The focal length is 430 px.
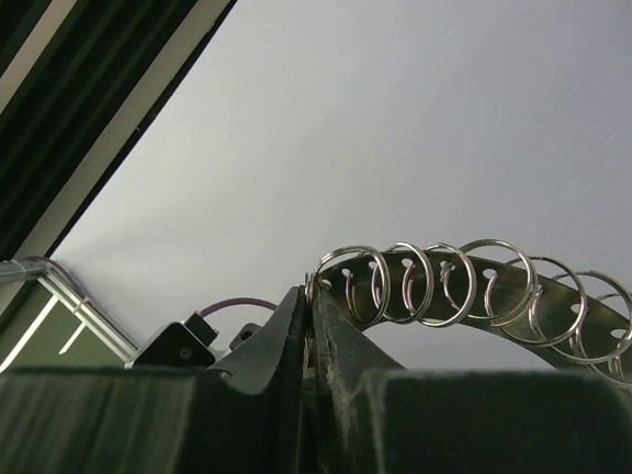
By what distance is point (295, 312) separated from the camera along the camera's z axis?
117 millimetres

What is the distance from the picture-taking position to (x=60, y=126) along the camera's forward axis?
2014mm

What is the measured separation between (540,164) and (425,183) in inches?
7.29

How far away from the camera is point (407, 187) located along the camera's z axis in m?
0.74

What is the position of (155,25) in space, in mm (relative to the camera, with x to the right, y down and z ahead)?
(-766, -1006, 2034)

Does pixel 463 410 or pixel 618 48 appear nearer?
pixel 463 410

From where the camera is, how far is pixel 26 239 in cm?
251.2

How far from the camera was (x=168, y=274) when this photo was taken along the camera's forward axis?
826 mm

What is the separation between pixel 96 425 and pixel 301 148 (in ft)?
2.49

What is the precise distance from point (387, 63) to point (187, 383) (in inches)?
30.75

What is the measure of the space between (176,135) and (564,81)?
678 mm

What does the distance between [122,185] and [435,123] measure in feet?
1.96

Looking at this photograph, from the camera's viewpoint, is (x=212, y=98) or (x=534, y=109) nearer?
(x=534, y=109)

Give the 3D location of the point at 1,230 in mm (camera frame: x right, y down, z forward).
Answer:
(-1694, -32, 2273)

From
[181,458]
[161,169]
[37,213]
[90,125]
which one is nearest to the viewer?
[181,458]

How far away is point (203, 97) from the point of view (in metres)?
0.80

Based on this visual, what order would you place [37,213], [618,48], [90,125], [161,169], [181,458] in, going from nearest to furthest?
[181,458] → [618,48] → [161,169] → [90,125] → [37,213]

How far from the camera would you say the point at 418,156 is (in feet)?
2.41

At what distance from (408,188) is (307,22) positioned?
344mm

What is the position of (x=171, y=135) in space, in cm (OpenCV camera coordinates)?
(-27.4, -19.3, 81.5)

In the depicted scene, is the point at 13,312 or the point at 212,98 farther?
the point at 13,312

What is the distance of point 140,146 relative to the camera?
0.83m

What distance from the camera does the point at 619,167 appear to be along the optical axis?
67.8 cm
